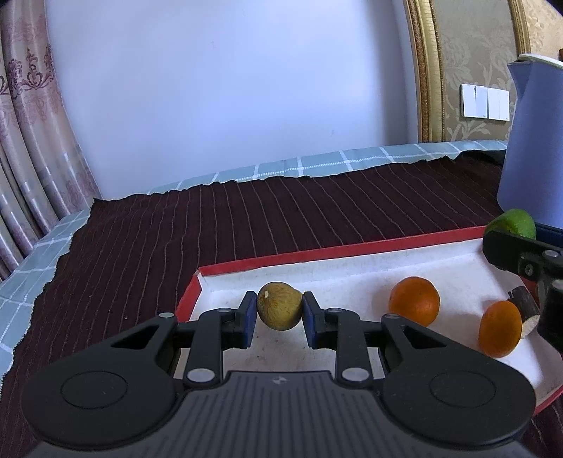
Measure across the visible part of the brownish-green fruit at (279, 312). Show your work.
True size ≈ 2.7 cm
Opposite edges: (278, 330), (281, 281)
Size in pixels = √((281 − 278)² + (330 − 281)²) = 49 px
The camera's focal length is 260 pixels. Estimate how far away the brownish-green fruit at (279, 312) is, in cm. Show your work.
Depth = focal length × true size ÷ size in pixels = 260 × 2.7 ÷ 49 = 14.3 cm
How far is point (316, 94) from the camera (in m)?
0.65
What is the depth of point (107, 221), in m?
0.47
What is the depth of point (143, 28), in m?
0.54
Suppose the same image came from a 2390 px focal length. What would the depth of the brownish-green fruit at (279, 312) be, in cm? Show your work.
Depth = focal length × true size ÷ size in pixels = 2390 × 2.7 ÷ 49 = 131.7 cm
